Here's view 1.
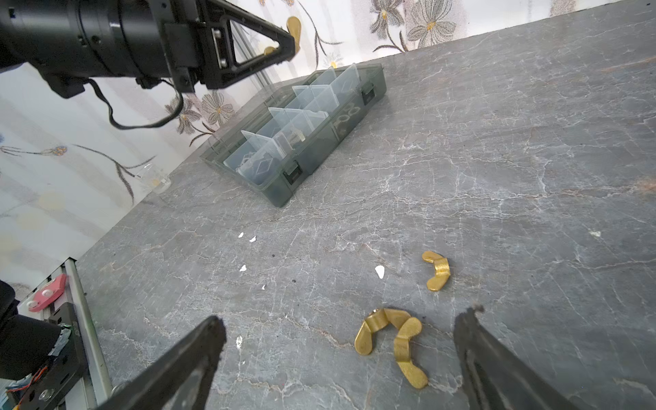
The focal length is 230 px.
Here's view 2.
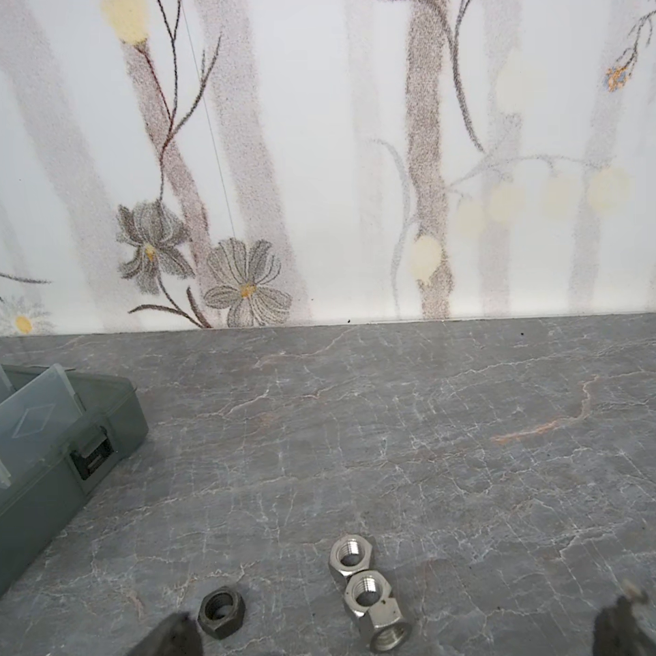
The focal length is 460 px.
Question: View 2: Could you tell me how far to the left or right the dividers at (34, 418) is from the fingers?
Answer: left 259 mm

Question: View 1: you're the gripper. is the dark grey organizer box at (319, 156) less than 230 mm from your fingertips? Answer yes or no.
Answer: no

